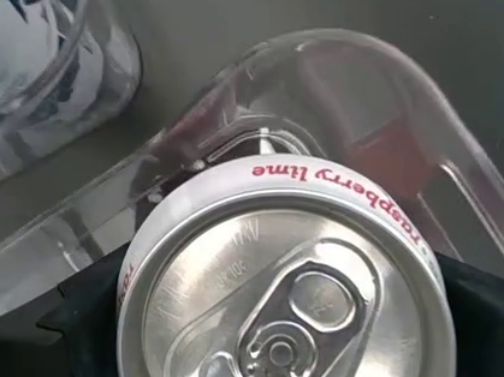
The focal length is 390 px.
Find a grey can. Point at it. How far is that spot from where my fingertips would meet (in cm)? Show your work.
Where the fingertips would meet: pixel (266, 251), depth ≈ 10.9 cm
Grey can: pixel (282, 299), depth ≈ 7.3 cm
Ahead = object depth - fingertip depth = 7.3 - 10.9 = -3.6 cm
Right of the fingertips ≈ -0.1 cm
Down from the fingertips ≈ 0.3 cm
Distance = sqrt(ahead^2 + right^2 + down^2) = sqrt((-3.6)^2 + (-0.1)^2 + 0.3^2) = 3.6 cm
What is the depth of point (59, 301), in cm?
6.7
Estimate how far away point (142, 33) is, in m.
0.191
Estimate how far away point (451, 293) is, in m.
0.075
